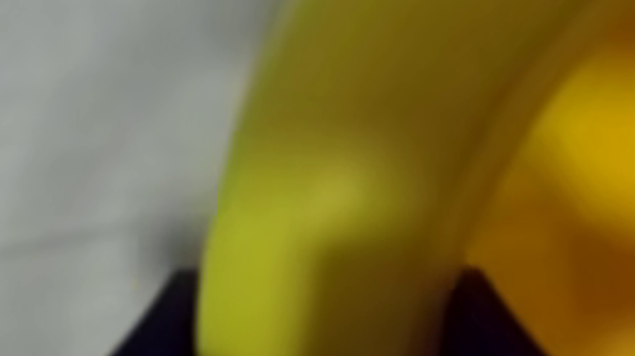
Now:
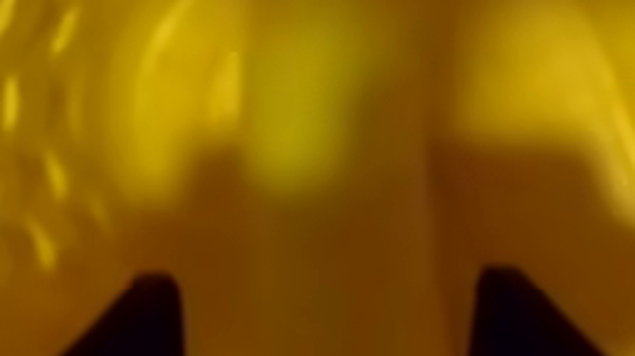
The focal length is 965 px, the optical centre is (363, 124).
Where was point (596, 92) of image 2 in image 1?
out of view
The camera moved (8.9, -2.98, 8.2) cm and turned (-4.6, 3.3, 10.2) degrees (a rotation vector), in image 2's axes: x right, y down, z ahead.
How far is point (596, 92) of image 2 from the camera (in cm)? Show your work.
Same point in image 1: out of view, so can't triangulate
Estimated depth ≈ 20.4 cm
